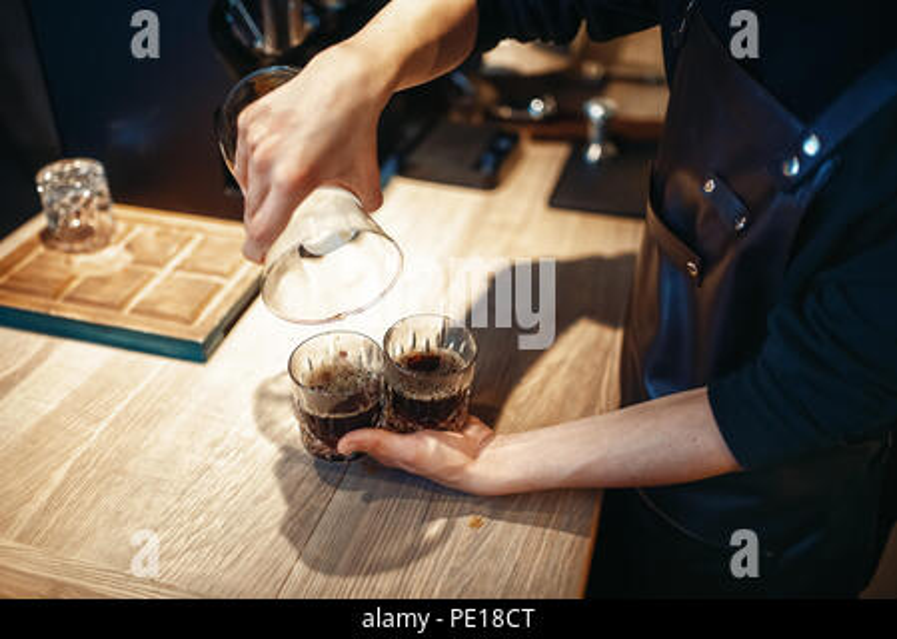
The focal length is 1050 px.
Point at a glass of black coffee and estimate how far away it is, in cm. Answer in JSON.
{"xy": [336, 390], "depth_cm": 77.4}
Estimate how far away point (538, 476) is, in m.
0.75
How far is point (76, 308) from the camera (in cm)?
88.9
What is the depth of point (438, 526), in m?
0.75
